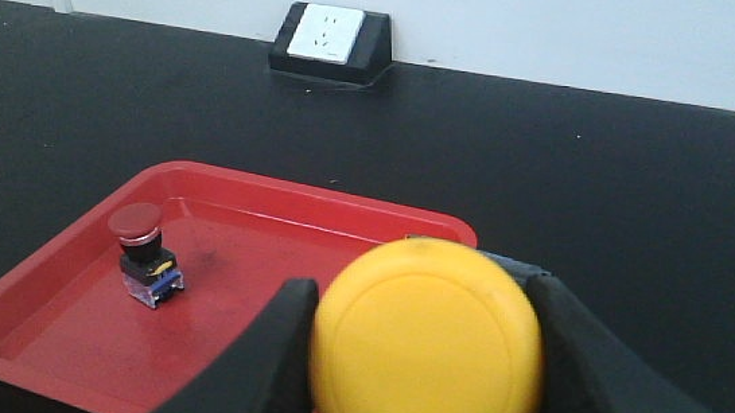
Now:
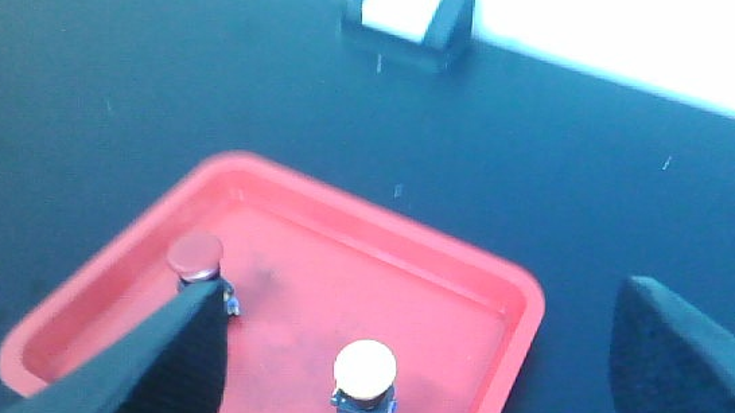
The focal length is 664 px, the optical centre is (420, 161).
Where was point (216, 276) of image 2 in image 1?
[156, 238]
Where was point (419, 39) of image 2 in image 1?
[343, 62]
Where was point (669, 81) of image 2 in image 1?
[574, 73]
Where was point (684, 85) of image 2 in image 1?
[587, 75]
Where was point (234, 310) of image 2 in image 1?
[179, 283]
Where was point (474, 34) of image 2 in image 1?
[394, 55]
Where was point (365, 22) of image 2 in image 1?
[292, 54]
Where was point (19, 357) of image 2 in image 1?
out of view
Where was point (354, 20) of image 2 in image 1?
[281, 55]
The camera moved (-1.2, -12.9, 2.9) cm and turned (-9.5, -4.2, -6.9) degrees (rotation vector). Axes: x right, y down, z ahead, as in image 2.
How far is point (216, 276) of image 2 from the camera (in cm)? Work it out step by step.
In image 1: (156, 238)
Lens distortion: small
Corrected for the turn = (156, 238) rotated by (9.5, 4.2, 6.9) degrees = (211, 99)
Shift in y = 99 - 276 = -177 px
Pixels from centre = 99 - 161 = -62 px
Depth = (focal length * move down - pixels from centre * move ahead) / shift = (664 * (-12.9) - (-62) * 2.9) / (-177) = (-8565.6 - (-179.8)) / (-177) = -8385.8 / (-177) = 47.4 cm
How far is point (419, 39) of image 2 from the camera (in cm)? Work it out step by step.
In image 1: (343, 62)
Lens distortion: small
Corrected for the turn = (343, 62) rotated by (9.5, 4.2, 6.9) degrees = (410, -59)
Shift in y = -59 - 39 = -98 px
Pixels from centre = -59 - 161 = -220 px
Depth = (focal length * move down - pixels from centre * move ahead) / shift = (664 * (-12.9) - (-220) * 2.9) / (-98) = (-8565.6 - (-638)) / (-98) = -7927.6 / (-98) = 80.9 cm
